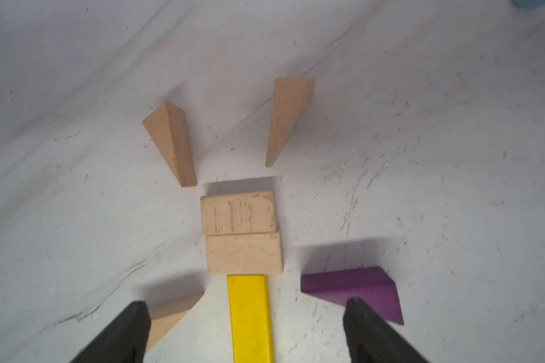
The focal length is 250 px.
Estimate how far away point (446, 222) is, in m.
0.174
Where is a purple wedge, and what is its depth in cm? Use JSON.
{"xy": [352, 288], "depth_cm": 16.0}
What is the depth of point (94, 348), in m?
0.070
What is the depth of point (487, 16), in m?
0.172
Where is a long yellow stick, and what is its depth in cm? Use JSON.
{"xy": [252, 338], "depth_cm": 18.9}
